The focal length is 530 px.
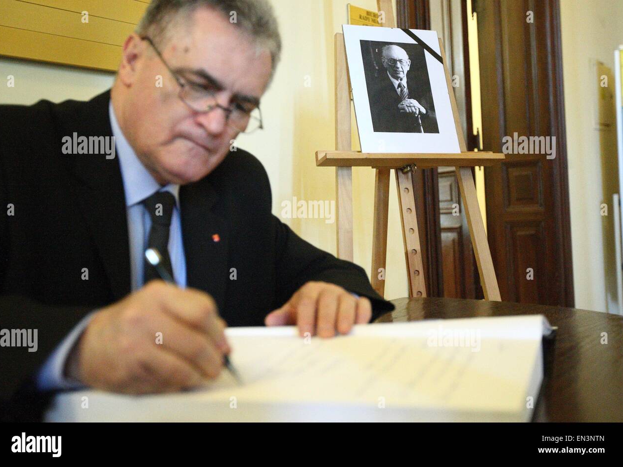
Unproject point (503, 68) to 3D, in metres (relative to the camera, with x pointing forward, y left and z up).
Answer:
(2.75, -0.98, 0.84)

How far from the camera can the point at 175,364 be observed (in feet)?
1.05

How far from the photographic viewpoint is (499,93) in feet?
9.02

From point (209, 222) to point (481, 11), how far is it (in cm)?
268

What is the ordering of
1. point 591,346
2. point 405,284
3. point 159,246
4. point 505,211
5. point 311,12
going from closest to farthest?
point 159,246 → point 591,346 → point 311,12 → point 405,284 → point 505,211

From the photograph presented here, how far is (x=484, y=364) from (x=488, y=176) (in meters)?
2.60

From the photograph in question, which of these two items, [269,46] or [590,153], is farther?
[590,153]

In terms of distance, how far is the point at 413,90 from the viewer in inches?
67.1

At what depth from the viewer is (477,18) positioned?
2857 mm

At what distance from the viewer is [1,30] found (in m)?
0.56

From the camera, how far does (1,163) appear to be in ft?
1.68

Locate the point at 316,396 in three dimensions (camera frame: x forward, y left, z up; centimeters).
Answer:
(33, 0, -10)

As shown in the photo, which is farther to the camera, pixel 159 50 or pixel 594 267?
pixel 594 267

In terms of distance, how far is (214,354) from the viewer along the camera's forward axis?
329 millimetres

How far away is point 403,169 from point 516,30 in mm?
1461

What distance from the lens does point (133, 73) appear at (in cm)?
59

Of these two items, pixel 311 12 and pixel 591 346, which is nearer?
pixel 591 346

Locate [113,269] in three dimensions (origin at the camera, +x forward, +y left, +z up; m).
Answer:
(0.52, 0.19, -0.04)

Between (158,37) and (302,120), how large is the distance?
1346 millimetres

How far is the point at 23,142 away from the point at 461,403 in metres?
0.48

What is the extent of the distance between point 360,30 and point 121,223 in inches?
53.8

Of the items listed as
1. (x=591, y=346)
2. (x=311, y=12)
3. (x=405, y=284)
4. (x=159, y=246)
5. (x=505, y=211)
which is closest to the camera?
(x=159, y=246)

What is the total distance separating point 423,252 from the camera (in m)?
2.59
